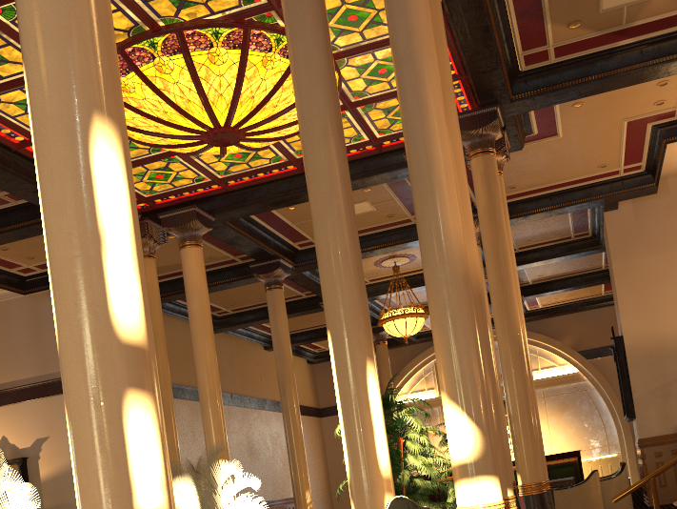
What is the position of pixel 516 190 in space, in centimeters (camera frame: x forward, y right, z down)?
(1569, 325, -116)

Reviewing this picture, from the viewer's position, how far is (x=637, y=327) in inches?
628

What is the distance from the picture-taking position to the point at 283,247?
1679 centimetres

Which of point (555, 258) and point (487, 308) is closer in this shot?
point (487, 308)

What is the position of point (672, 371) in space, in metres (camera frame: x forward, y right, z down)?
(15.53, 6.48, 2.17)

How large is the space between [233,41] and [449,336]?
4717 millimetres

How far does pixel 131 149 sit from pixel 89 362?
9.28 meters

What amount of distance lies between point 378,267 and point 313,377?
35.5ft

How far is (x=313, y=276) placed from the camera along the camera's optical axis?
727 inches

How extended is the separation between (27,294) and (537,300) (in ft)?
49.4

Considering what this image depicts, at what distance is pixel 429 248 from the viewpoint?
6.39m

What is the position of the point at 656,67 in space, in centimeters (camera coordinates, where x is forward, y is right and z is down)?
(1101, 400, -234)

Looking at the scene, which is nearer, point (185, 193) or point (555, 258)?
point (185, 193)

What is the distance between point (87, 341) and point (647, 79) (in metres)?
9.90

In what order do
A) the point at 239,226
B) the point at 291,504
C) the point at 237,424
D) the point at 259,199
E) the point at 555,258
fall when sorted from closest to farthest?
the point at 259,199
the point at 239,226
the point at 555,258
the point at 237,424
the point at 291,504

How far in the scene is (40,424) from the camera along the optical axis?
1683 cm

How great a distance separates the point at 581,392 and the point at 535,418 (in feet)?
53.4

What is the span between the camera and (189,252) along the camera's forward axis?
529 inches

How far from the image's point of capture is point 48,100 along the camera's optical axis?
3.37 meters

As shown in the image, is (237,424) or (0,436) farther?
(237,424)

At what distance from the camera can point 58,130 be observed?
131 inches

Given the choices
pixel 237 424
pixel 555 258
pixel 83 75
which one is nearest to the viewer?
pixel 83 75

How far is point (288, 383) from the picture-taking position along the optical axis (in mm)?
16109
